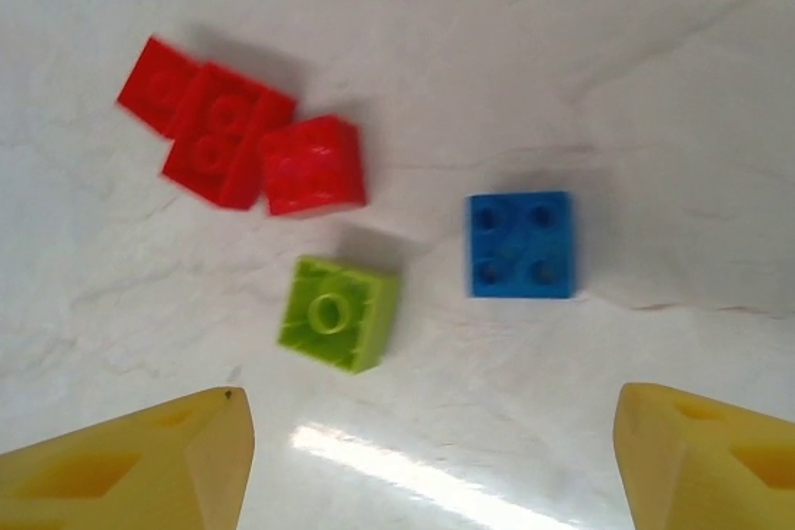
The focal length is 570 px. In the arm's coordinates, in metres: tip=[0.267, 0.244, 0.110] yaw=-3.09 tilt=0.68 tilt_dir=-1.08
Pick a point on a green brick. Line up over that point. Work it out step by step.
Green brick: pixel (339, 313)
Spot straight below the gripper: (528, 350)
Gap right in the picture ≈ -0.061 m
Gap up in the picture ≈ 0.013 m
Picture right, in the arm's axes = (cos(yaw), sin(yaw)) = (cos(-3.09), sin(-3.09)) = (-0.999, -0.052)
Picture up, in the arm's axes = (-sin(yaw), cos(yaw)) = (0.052, -0.999)
Move = gap right × picture right + gap up × picture up = -0.061 × (-0.999, -0.052) + 0.013 × (0.052, -0.999) = (0.062, -0.010) m
Target = tip + move = (0.267, 0.244) + (0.062, -0.010) = (0.329, 0.234) m
Length of the move = √(0.062² + (-0.010)²) = 0.063 m
Lined up already (within 0.02 m)? 0.063 ≥ 0.02, so no
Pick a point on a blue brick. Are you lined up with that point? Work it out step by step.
Blue brick: pixel (522, 244)
Spot straight below the gripper: (528, 350)
Gap right in the picture ≈ 0.003 m
Gap up in the picture ≈ 0.034 m
Picture right, in the arm's axes = (cos(yaw), sin(yaw)) = (cos(-3.09), sin(-3.09)) = (-0.999, -0.052)
Picture up, in the arm's axes = (-sin(yaw), cos(yaw)) = (0.052, -0.999)
Move = gap right × picture right + gap up × picture up = 0.003 × (-0.999, -0.052) + 0.034 × (0.052, -0.999) = (-0.001, -0.034) m
Target = tip + move = (0.267, 0.244) + (-0.001, -0.034) = (0.266, 0.210) m
Length of the move = √((-0.001)² + (-0.034)²) = 0.034 m
Lined up (within 0.02 m)? 0.034 ≥ 0.02, so no
